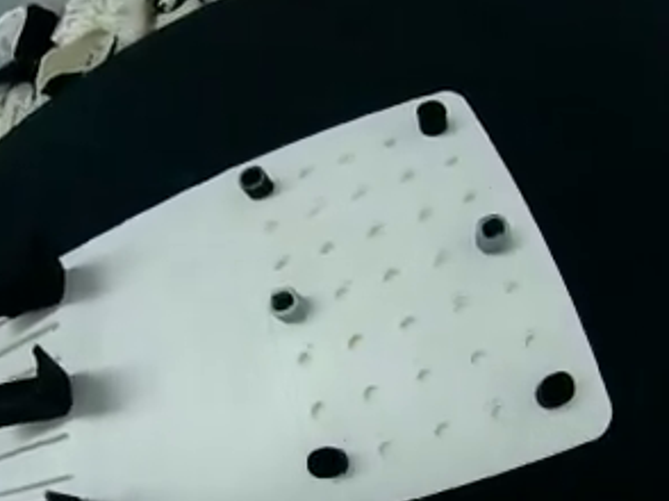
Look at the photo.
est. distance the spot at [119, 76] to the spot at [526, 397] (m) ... 0.323
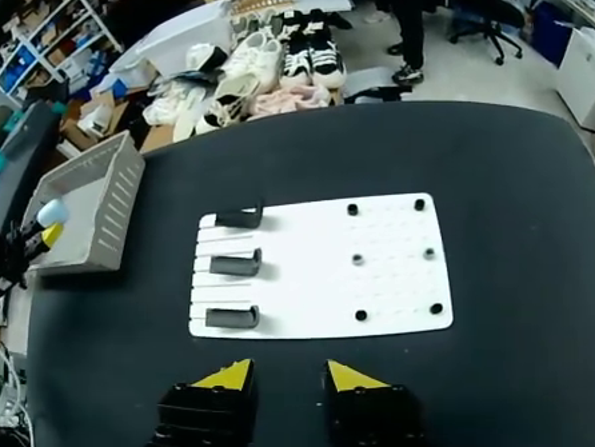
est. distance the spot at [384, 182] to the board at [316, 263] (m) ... 0.138
